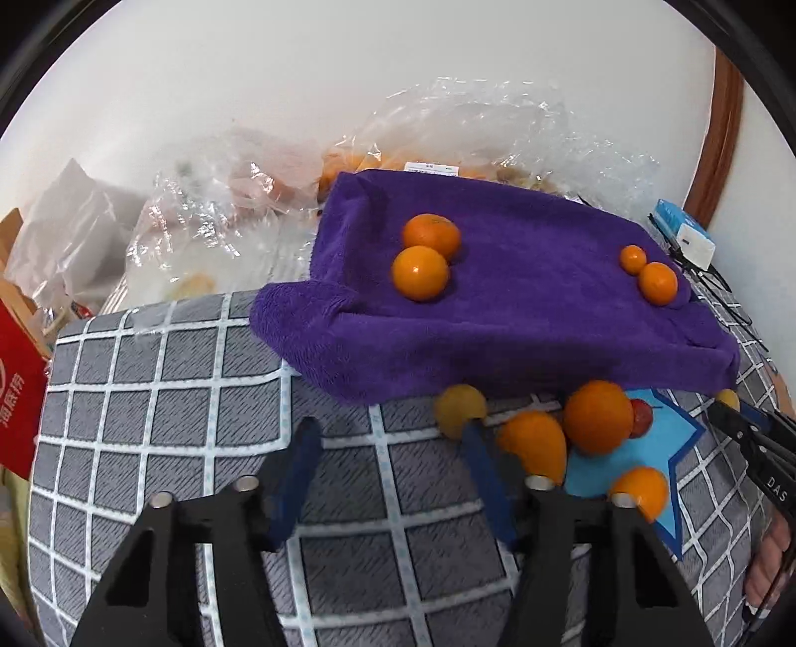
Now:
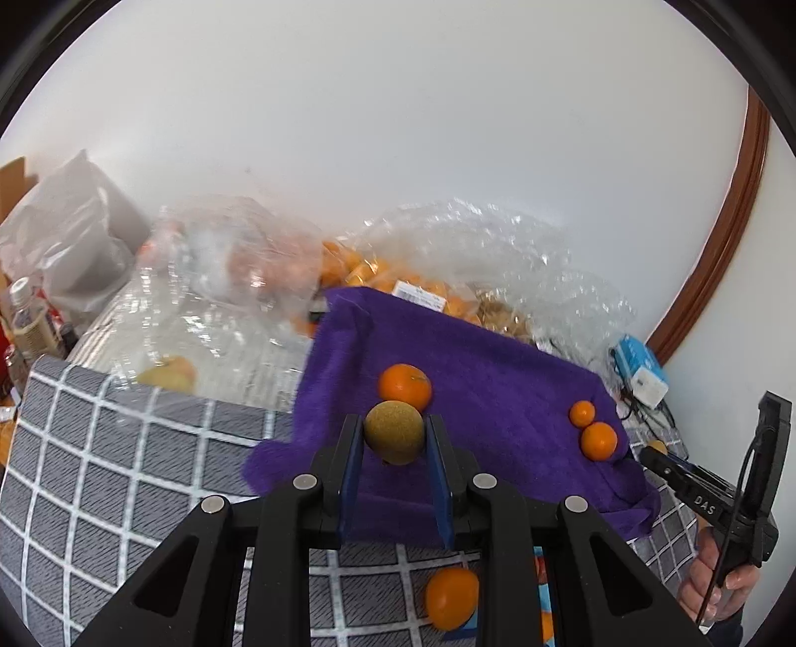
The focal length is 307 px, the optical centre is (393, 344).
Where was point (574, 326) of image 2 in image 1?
[602, 186]
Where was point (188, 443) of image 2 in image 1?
[207, 337]
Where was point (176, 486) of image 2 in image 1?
[196, 383]
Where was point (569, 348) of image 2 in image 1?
[602, 202]
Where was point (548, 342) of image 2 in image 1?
[577, 197]
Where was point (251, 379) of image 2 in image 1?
[271, 272]
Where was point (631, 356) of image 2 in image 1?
[670, 217]
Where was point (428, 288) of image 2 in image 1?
[439, 163]
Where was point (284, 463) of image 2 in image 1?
[296, 294]
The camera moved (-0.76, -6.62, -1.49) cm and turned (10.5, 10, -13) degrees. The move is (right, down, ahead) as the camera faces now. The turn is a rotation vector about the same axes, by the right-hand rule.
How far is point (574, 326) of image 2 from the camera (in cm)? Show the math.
In image 1: (602, 186)
Lens distortion: too large to triangulate
Depth by eye ≈ 41.5 cm
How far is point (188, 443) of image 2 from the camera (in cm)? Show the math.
In image 1: (207, 337)
Lens distortion: too large to triangulate
Depth by eye ≈ 15.3 cm
